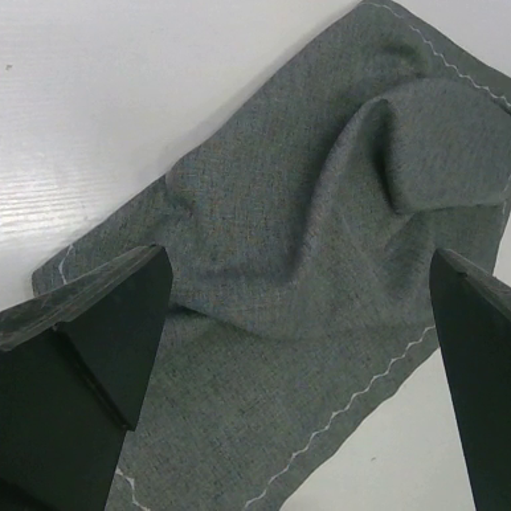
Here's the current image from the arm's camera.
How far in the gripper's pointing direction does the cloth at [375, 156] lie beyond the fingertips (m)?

0.202 m

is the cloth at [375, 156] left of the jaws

No

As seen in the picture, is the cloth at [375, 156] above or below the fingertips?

Above

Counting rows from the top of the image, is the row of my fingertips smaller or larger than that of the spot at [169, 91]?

Larger

